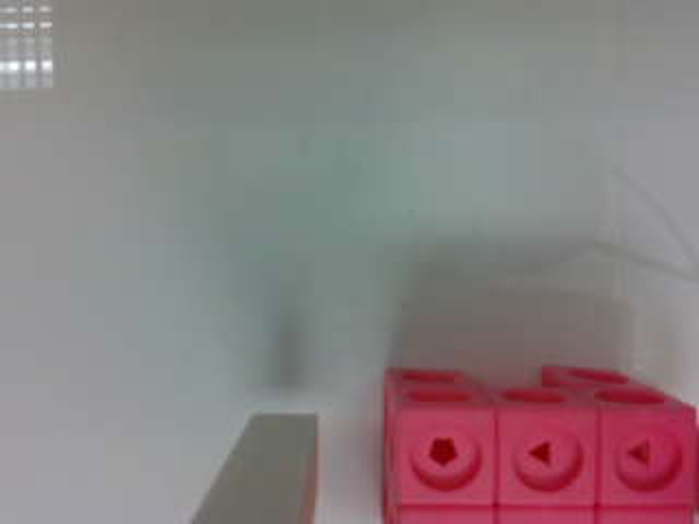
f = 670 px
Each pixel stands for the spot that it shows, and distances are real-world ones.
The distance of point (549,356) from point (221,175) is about 9.3 cm.
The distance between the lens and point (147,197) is 16.5 cm.
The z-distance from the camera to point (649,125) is 16.6 cm.
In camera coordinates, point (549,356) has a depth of 16.8 cm.
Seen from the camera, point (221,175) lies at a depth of 16.5 cm.
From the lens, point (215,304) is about 16.6 cm away.
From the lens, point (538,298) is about 16.7 cm away.
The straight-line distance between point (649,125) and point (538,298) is 5.0 cm.
